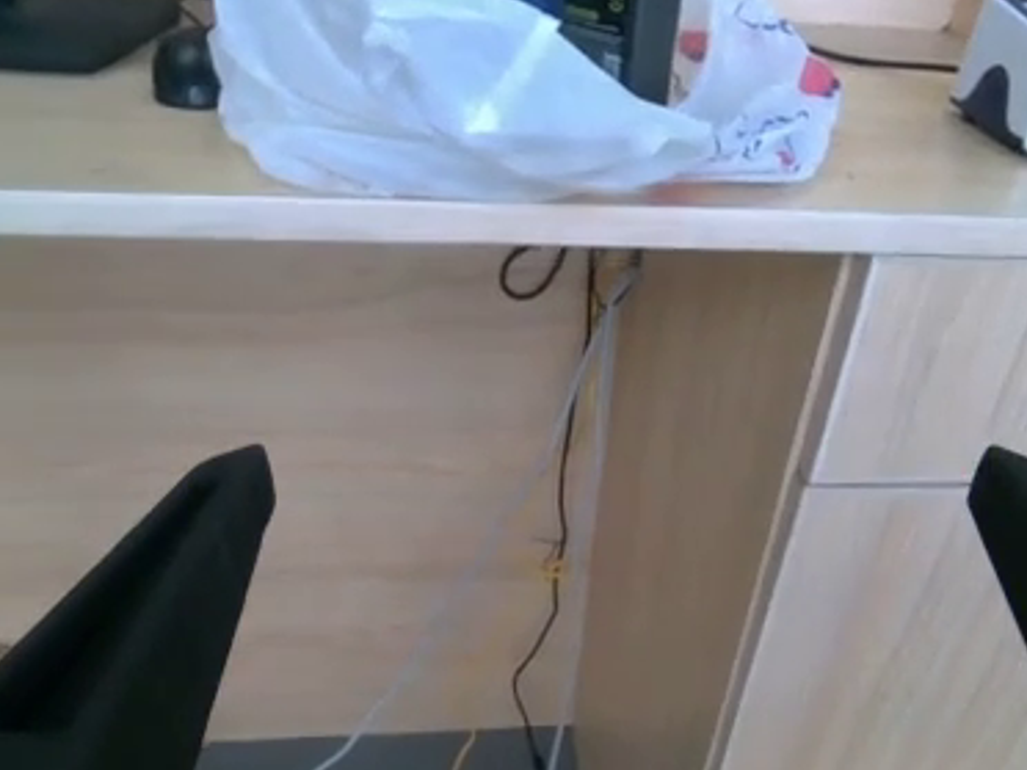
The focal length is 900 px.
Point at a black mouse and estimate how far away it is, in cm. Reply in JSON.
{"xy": [186, 81], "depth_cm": 45.7}
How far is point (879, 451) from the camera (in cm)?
47.4
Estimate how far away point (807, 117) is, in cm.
39.4
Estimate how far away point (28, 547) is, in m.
0.976
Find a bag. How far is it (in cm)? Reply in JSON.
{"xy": [393, 95], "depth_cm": 29.6}
